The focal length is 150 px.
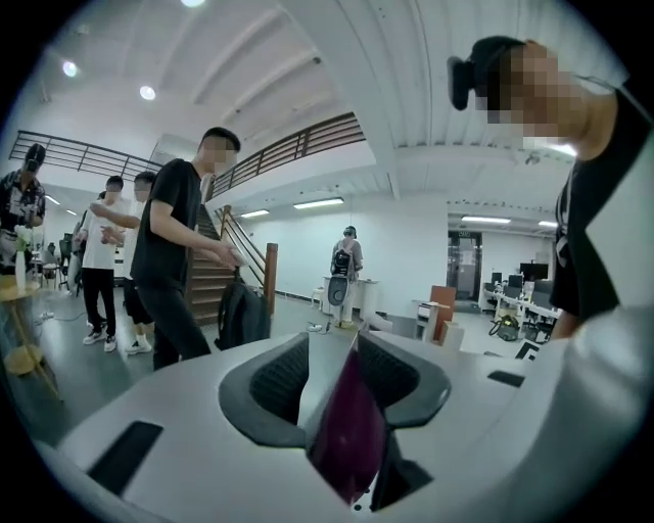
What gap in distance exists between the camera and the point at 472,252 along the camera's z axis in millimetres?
3808

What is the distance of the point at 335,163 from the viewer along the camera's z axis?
2.12 metres

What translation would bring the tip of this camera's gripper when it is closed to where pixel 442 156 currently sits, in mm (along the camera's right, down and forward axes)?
(1381, -1330, 1341)

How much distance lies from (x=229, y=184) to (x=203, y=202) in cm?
177.0

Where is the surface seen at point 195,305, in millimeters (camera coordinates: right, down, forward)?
(-1919, 665, 1715)

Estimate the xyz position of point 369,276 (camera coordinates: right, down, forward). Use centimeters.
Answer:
(77.9, 35.1, 306.9)

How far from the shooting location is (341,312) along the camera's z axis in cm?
238.4

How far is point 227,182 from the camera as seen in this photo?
393.4 centimetres

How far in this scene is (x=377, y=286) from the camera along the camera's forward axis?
2.67 metres

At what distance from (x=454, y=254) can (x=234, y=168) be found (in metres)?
7.26

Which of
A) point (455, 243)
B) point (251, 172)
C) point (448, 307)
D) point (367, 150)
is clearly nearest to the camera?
point (367, 150)

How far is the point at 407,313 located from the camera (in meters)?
2.69

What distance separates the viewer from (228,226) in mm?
3441

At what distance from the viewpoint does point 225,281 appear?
253.1cm

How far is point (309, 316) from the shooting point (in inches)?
106.52

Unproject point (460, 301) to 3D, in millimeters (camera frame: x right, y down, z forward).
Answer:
(4058, 1347, 3912)

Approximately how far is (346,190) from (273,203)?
7.170 ft

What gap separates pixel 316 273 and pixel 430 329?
261.3 cm

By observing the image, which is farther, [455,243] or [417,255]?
[455,243]

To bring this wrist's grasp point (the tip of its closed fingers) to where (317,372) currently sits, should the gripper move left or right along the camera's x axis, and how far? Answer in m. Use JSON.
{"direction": "left", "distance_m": 0.139}

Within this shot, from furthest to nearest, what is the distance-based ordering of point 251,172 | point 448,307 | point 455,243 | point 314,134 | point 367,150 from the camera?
point 455,243 > point 251,172 > point 314,134 > point 448,307 > point 367,150

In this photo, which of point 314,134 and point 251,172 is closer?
point 314,134

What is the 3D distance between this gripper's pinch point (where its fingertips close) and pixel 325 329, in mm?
2356

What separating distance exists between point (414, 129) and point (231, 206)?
14.445 ft

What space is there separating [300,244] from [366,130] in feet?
9.81

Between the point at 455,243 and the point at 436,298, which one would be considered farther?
the point at 455,243

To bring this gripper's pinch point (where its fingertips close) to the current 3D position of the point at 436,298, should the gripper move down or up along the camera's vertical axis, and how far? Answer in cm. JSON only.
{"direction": "down", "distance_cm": 65.5}
